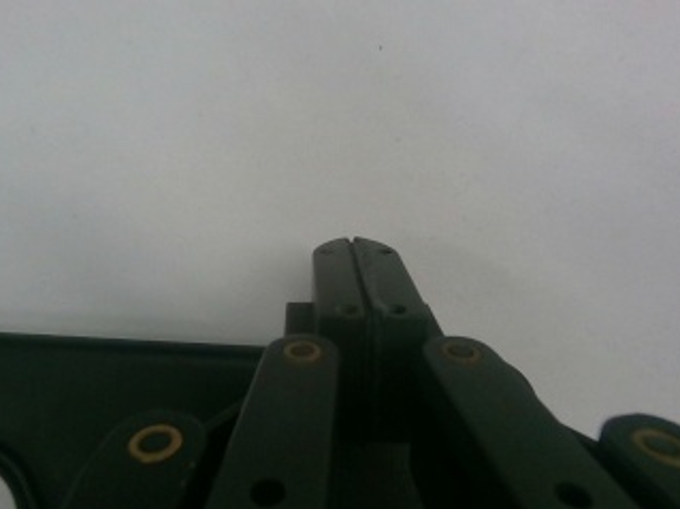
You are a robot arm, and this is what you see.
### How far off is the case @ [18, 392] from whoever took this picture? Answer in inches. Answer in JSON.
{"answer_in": 4.1}

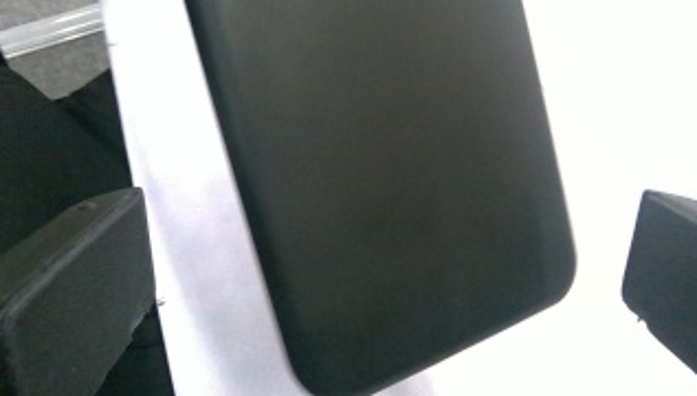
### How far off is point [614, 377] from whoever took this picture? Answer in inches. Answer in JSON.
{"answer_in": 7.1}

